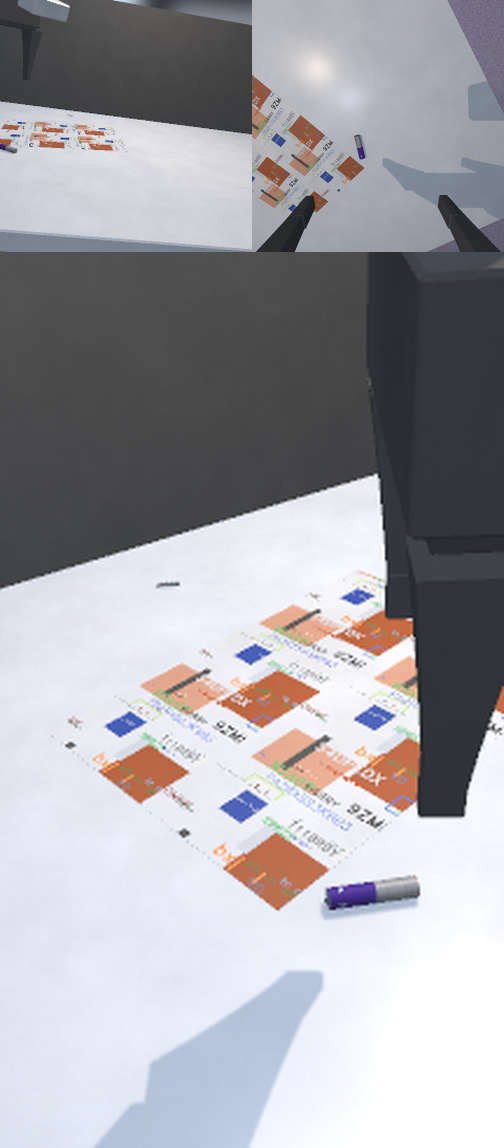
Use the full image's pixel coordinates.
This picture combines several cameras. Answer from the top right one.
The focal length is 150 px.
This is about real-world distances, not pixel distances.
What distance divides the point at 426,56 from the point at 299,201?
14.17 inches

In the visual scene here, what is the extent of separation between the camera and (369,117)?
0.253m

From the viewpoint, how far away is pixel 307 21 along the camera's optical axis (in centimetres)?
21.1

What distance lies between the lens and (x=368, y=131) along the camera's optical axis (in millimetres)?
261

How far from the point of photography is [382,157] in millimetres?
275

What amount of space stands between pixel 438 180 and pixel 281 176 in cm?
30.4

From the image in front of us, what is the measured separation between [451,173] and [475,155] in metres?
0.052

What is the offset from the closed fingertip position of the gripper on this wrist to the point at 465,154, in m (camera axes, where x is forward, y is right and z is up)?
(0.144, 0.157, 0.016)

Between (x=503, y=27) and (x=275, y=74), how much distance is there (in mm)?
1356

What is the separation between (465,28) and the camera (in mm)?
999

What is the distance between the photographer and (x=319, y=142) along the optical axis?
0.265 metres

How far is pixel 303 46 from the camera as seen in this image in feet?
0.722

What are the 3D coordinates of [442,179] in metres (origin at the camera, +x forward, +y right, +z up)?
(0.290, 0.121, -0.102)

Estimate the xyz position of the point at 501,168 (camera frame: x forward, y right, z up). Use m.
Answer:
(0.284, 0.226, -0.078)

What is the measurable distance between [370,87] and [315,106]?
97mm

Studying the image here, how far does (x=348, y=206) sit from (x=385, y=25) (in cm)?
33.5

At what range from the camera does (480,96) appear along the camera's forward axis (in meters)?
0.245

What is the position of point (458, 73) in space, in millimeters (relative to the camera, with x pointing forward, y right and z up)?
(234, 122, 81)

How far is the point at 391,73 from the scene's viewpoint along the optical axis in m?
0.233
